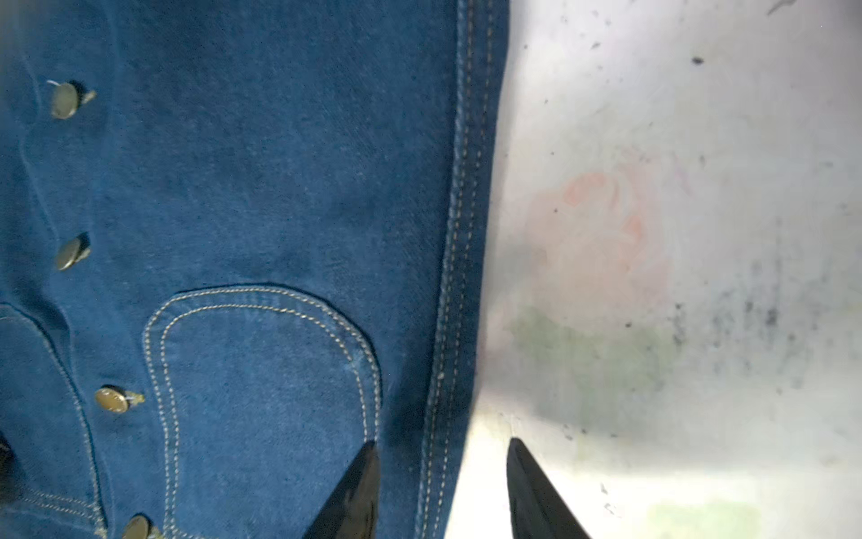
[request] Would a 0.08 m advance of the TCP along its approach vector fall short of the denim? Yes or no?
[reply] no
[request] Where is the denim left-right relative to the gripper fingers, and how far? Round it. Tell me briefly.
[reply] Should be 0.06 m to the left.
[request] vertical gripper-frame offset to the denim? Round it. Tell me briefly.
[reply] Nudge it 0.07 m up.
